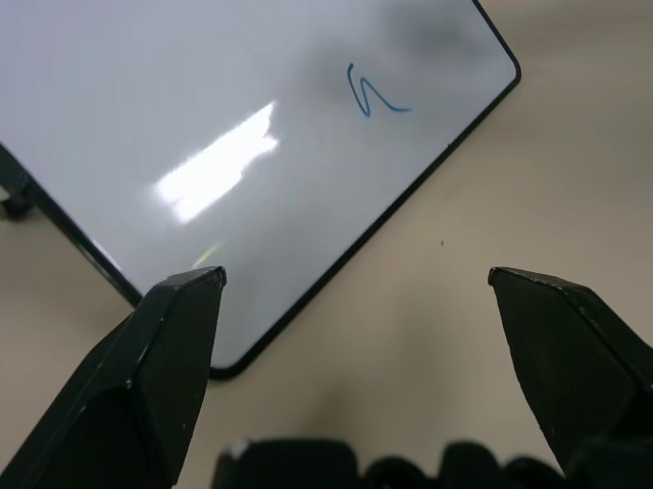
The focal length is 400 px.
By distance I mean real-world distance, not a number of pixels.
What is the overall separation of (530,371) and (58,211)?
156mm

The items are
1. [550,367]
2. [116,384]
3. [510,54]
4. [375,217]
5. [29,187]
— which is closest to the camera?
[116,384]

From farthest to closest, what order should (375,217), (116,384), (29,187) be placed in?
(375,217) → (29,187) → (116,384)

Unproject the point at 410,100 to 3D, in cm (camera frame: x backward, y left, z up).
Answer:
(-23.3, -4.8, 8.5)

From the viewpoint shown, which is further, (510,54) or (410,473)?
(510,54)

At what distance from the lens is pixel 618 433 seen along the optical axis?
0.061 meters

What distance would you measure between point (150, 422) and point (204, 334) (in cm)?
3.0

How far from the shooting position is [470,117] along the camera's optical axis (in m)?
0.259

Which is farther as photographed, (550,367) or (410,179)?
(410,179)

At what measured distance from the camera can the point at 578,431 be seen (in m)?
0.069

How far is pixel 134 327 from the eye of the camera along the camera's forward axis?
0.065m

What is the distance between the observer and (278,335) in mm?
173

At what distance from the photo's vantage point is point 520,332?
0.293 ft

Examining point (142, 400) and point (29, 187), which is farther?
point (29, 187)

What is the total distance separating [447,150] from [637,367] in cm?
20.3

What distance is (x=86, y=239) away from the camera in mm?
146

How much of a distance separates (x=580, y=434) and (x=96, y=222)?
158 millimetres

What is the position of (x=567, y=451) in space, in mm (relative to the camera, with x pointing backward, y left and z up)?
(-71, -43, -37)

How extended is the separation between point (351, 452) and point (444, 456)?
0.047 feet

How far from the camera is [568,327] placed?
0.072 metres

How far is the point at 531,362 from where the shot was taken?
0.085 m

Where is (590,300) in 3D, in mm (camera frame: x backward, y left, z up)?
(-72, -48, -10)
